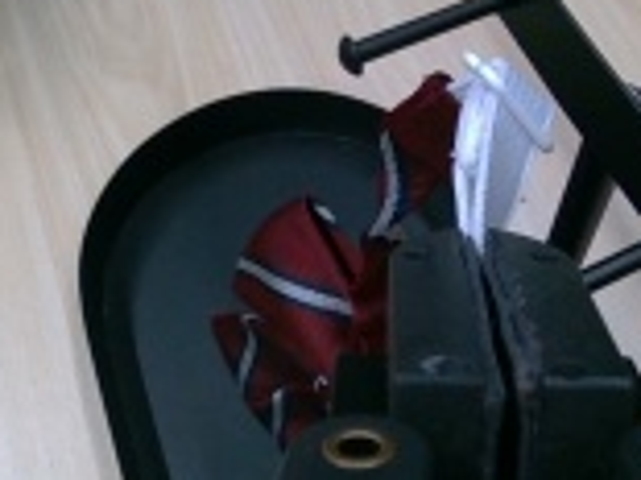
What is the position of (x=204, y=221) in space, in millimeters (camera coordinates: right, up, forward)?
(-48, 8, 384)

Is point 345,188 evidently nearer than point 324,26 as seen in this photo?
Yes

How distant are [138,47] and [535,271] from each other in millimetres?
372

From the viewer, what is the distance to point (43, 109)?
419 mm

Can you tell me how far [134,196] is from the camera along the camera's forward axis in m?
0.381

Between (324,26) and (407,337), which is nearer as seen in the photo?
(407,337)

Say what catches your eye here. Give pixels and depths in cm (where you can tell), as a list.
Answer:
- cloth (308,291)
- white tag (502,142)
- peg (440,22): 19.1 cm

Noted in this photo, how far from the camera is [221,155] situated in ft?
1.300

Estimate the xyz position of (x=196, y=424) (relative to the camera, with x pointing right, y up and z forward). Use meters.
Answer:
(-0.046, -0.069, 0.340)

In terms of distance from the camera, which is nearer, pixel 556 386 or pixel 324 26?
pixel 556 386

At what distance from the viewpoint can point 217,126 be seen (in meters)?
0.387

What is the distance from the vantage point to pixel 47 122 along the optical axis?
41.6 centimetres

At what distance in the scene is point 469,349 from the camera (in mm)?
79

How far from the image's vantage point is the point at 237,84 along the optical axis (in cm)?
42.3

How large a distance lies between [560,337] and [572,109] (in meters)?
0.122

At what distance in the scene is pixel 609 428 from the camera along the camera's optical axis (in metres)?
0.073

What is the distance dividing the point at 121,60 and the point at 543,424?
39.0 cm

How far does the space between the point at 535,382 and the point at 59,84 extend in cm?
38.8
